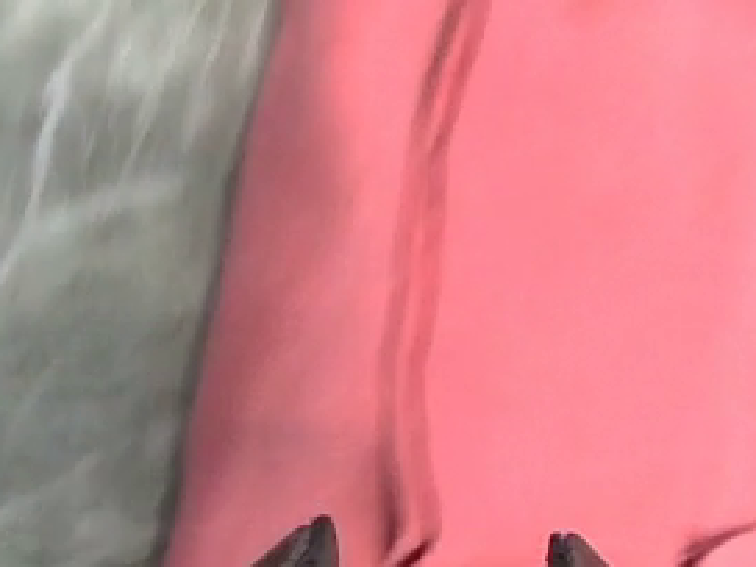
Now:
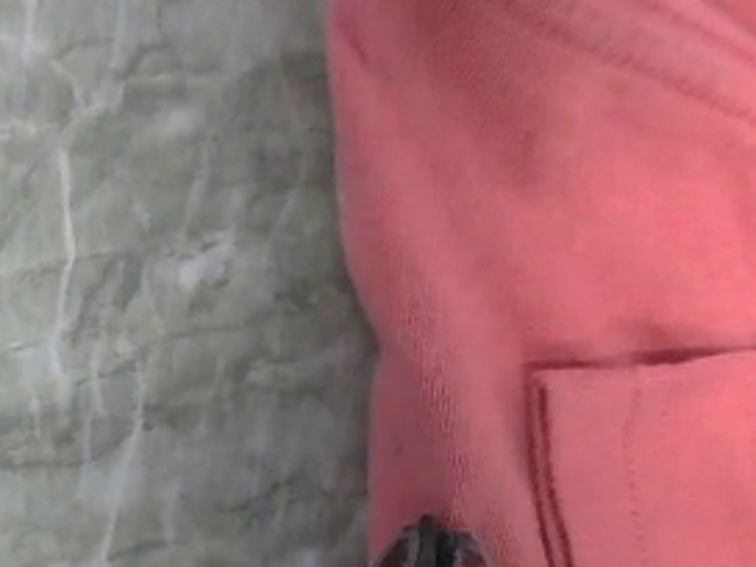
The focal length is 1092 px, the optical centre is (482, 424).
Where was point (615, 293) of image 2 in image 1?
out of view
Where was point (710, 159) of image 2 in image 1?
out of view
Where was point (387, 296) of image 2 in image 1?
out of view
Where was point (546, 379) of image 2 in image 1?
out of view
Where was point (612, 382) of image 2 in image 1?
out of view
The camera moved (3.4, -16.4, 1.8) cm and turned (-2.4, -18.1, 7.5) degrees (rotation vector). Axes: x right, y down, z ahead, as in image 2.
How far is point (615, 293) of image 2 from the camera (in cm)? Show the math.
In image 1: out of view, so can't triangulate
Depth by eye: about 16.5 cm
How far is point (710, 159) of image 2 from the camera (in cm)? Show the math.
In image 1: out of view, so can't triangulate
Depth by eye: about 16.2 cm
